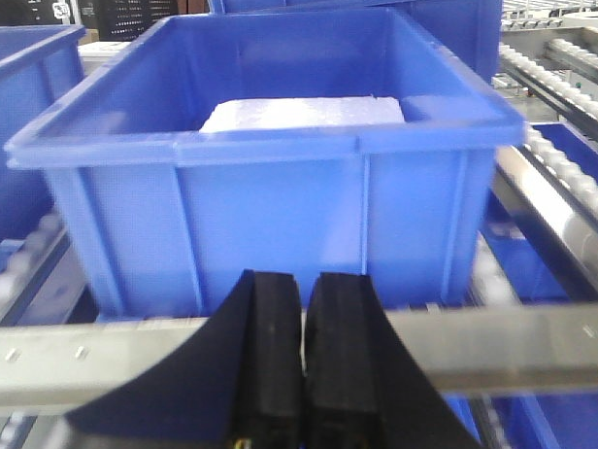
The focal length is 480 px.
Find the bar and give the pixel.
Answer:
(535, 349)

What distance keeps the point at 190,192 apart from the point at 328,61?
46.9 cm

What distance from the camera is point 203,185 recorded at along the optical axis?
0.354 metres

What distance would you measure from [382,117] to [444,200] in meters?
0.235

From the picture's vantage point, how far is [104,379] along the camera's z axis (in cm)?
38.1

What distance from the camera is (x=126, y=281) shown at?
0.406 meters

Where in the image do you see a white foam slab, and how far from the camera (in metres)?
(302,116), 0.596 metres

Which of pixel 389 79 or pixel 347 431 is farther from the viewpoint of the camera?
pixel 389 79

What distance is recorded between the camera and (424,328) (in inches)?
15.28

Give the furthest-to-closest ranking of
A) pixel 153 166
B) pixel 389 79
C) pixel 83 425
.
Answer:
pixel 389 79
pixel 153 166
pixel 83 425

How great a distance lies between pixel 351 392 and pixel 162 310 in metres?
0.369

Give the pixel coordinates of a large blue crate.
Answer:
[274,174]

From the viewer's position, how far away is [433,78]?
1.608 feet

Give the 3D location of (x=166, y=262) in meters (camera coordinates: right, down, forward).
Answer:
(-0.108, 0.031, 0.396)

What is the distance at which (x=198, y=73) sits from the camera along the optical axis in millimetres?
758

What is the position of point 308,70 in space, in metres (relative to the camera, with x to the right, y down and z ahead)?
(0.015, -0.244, 0.753)

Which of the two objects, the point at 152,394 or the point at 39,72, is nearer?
the point at 152,394

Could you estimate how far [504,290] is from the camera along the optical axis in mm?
448

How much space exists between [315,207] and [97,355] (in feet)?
0.675

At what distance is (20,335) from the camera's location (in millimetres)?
378
